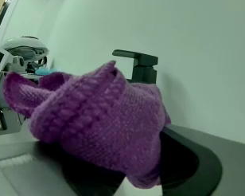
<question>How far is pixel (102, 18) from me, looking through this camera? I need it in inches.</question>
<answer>Around 19.7 inches.</answer>
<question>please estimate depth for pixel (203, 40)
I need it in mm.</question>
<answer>The depth is 195 millimeters.</answer>
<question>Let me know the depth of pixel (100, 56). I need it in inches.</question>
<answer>The depth is 19.0 inches.</answer>
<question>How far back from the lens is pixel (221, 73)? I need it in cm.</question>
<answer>Looks like 17.8 centimeters.</answer>
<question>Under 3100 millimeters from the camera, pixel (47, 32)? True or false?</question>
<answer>True</answer>
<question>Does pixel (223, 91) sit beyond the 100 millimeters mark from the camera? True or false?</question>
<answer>True</answer>
